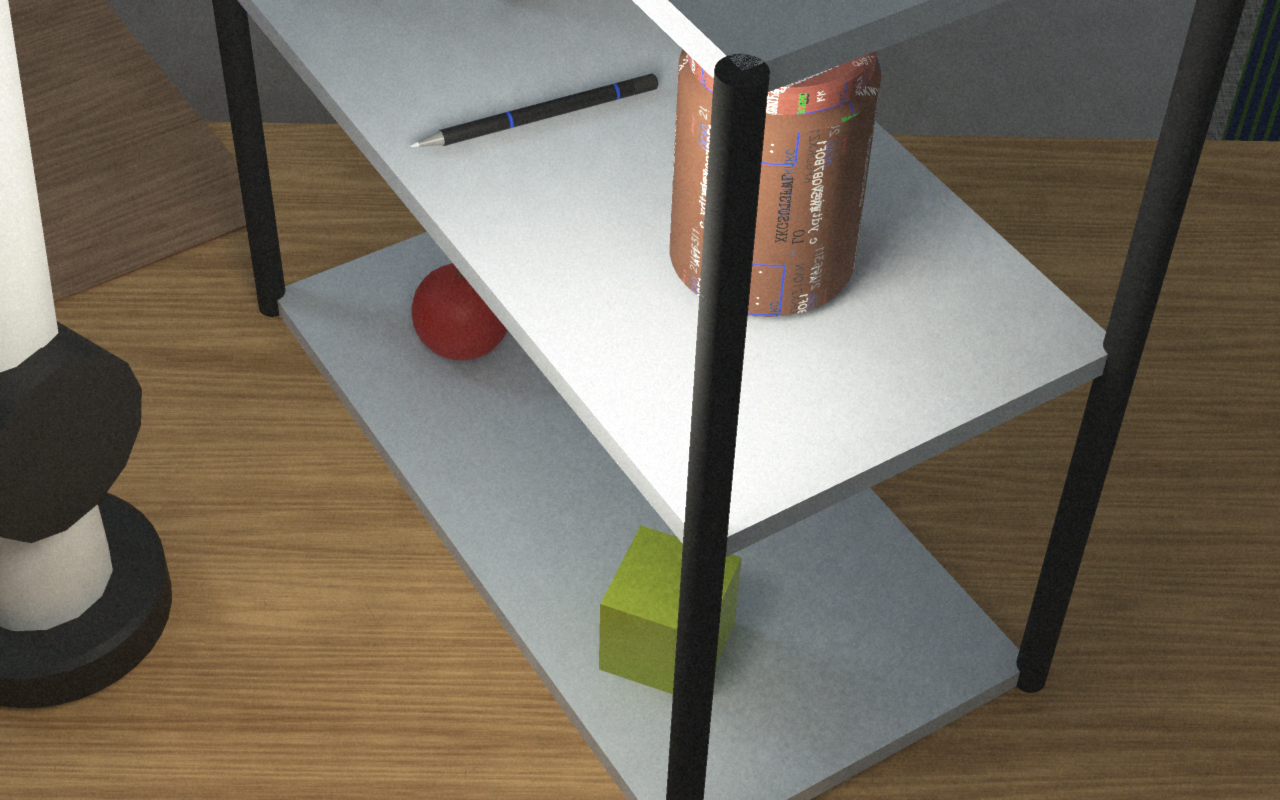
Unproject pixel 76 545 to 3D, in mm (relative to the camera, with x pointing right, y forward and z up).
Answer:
(-299, 1078, -77)

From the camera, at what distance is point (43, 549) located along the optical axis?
106.0 cm

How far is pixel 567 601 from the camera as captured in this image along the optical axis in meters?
1.152

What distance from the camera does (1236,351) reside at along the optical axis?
1.324m

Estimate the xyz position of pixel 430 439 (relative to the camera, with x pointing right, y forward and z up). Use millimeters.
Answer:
(-127, 1234, -24)

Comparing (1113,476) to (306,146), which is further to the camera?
(306,146)

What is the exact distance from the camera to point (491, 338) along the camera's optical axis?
1.254 m

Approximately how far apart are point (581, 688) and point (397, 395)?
24.8cm

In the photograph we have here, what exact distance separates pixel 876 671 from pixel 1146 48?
0.888m

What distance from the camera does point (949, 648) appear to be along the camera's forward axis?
113.6cm

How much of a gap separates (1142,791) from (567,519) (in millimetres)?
357

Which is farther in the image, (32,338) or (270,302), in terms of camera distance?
(270,302)

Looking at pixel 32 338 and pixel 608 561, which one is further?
pixel 608 561

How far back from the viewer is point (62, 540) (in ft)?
3.495

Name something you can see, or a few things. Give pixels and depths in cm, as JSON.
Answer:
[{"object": "pen", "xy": [540, 111], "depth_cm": 104.4}]

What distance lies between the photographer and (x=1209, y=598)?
3.881 ft

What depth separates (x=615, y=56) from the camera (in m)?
1.090

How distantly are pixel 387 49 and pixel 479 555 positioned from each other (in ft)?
0.962
